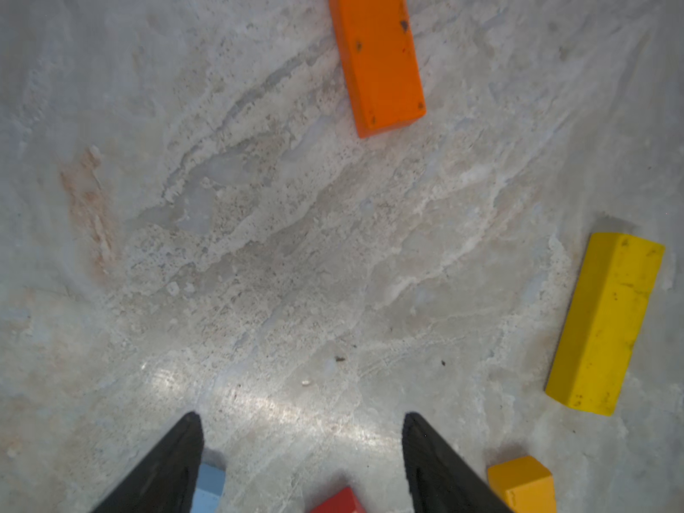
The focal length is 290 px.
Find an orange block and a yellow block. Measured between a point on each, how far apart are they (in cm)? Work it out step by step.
Orange block: at (371, 24), depth ≈ 12.2 cm
Yellow block: at (622, 260), depth ≈ 14.8 cm
Difference across the image ≈ 16.5 cm
Depth difference = 14.8 − 12.2 = 2.6 cm
Total distance = √(difference across the image² + depth difference²) = √(16.5² + 2.6²) = 16.7 cm
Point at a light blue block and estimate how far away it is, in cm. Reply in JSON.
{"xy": [211, 476], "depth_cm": 14.3}
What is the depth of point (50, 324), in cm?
13.4
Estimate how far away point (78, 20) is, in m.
0.12
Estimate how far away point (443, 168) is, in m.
0.15
